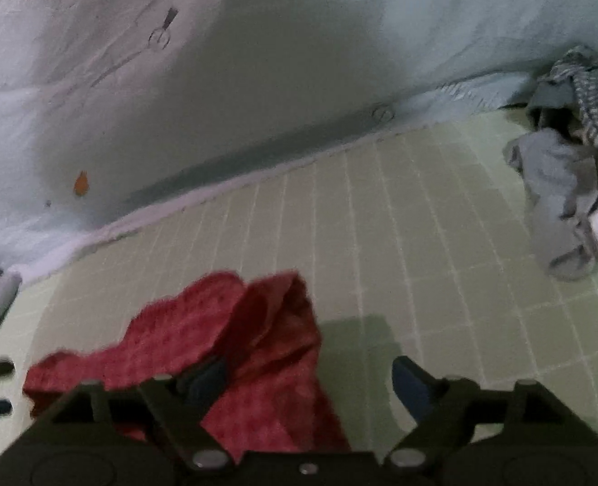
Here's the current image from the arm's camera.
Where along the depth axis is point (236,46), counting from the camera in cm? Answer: It's 32.1 cm away.
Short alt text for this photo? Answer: Red cloth in front of a robot gripper
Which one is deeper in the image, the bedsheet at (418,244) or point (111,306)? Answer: It would be point (111,306).
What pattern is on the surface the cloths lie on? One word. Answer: Grid
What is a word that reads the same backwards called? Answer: A palindrome
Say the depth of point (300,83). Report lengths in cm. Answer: 36.1 cm.
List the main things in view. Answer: Red cloth, grey cloth, checked surface, pale sheet, black gripper
